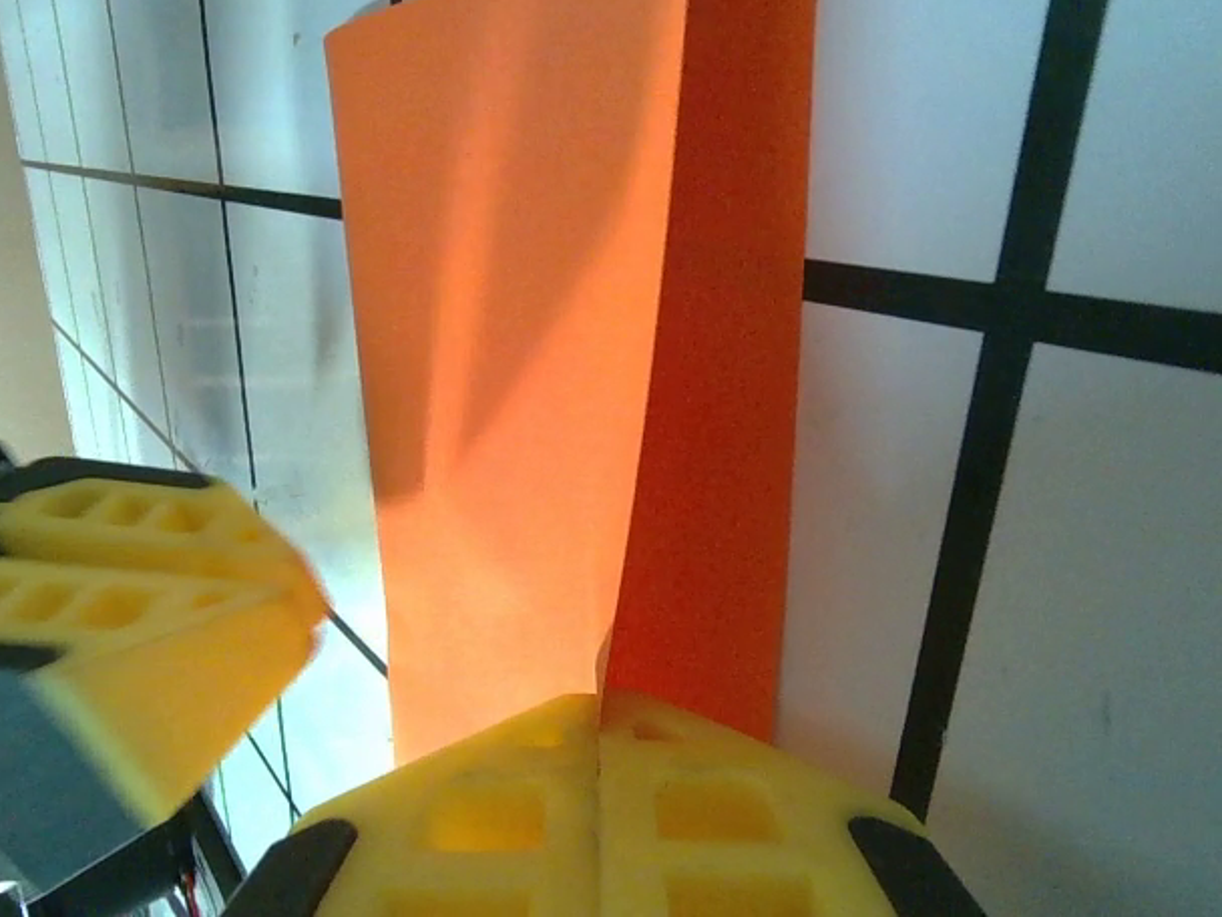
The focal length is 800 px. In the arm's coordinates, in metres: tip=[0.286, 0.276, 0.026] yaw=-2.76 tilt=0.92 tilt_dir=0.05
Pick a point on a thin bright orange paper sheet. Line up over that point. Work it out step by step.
Thin bright orange paper sheet: pixel (571, 127)
Spot straight below the gripper: (674, 698)
Offset right in the picture ~ -0.012 m
Offset up in the picture ~ 0.069 m
Picture right, in the arm's axes = (cos(yaw), sin(yaw)) = (cos(-2.76), sin(-2.76)) = (-0.928, -0.372)
Picture up, in the arm's axes = (-sin(yaw), cos(yaw)) = (0.372, -0.928)
Move = offset right * picture right + offset up * picture up = -0.012 * (-0.928, -0.372) + 0.069 * (0.372, -0.928) = (0.037, -0.060) m
Goal = tip + move = (0.286, 0.276) + (0.037, -0.060) = (0.323, 0.216) m
Length of the move = sqrt(0.037**2 + (-0.060)**2) = 0.070 m
Lined up before moving (within 0.02 m)? 0.070 >= 0.02, so no
